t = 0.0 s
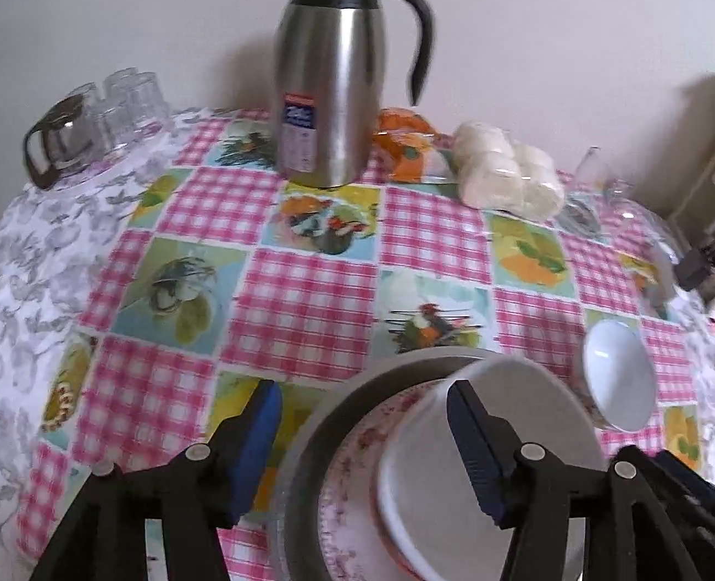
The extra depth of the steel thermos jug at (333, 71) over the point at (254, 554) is 10 cm.
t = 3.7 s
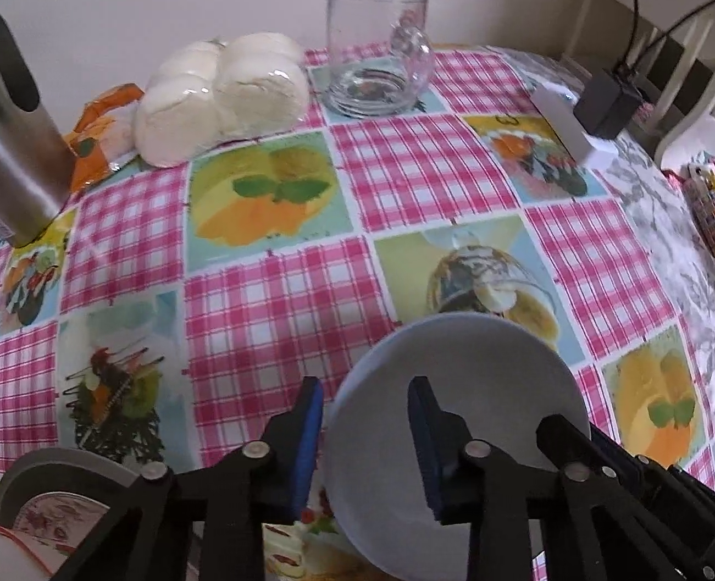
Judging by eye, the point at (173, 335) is 19 cm from the camera.
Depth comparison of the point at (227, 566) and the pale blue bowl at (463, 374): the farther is the pale blue bowl at (463, 374).
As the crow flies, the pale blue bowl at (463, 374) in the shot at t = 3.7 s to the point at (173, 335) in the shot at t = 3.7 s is 17 cm.
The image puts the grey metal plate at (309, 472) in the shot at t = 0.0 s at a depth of 17 cm.
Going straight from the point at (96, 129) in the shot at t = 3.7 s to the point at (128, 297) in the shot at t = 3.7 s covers 19 cm.
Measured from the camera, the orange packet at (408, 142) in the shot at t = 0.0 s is 39 cm away.
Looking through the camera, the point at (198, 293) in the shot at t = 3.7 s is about 20 cm away.
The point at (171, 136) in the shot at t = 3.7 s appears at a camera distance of 22 cm.
